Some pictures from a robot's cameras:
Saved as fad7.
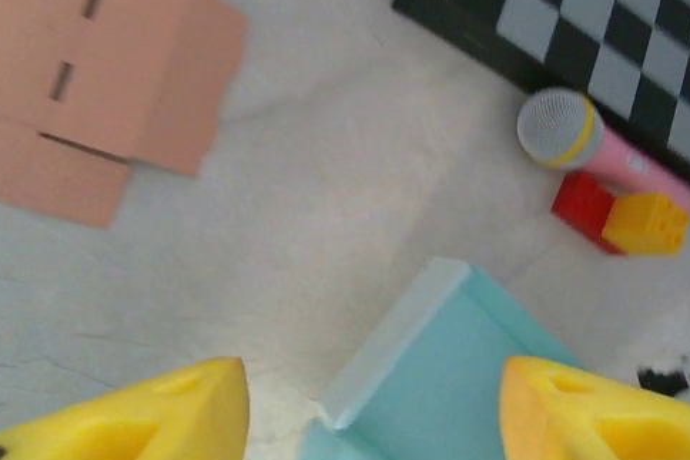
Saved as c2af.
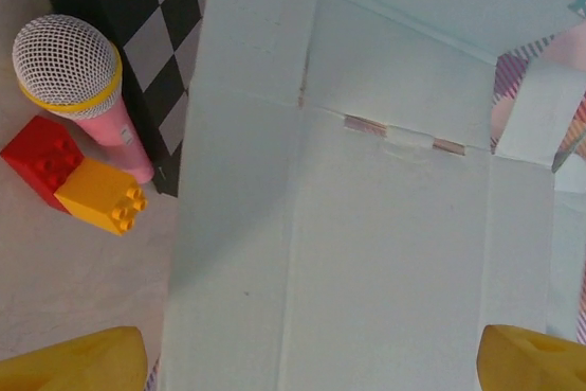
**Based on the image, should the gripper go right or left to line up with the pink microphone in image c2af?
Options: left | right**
left

